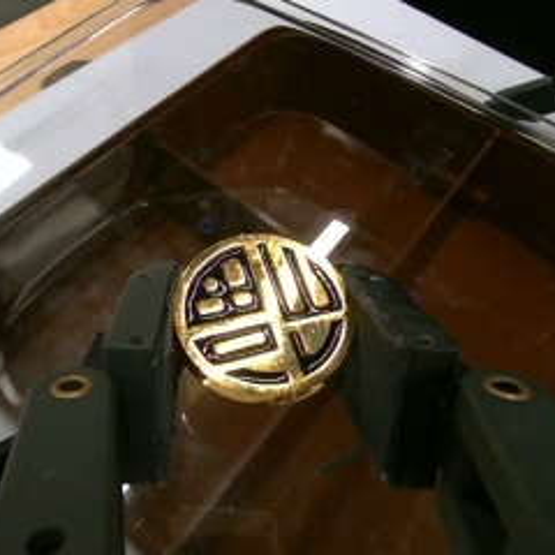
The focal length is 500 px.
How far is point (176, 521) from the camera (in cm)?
20.0
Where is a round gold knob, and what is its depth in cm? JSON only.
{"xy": [260, 315], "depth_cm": 8.6}
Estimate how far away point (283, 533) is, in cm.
20.2
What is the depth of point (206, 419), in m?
0.221
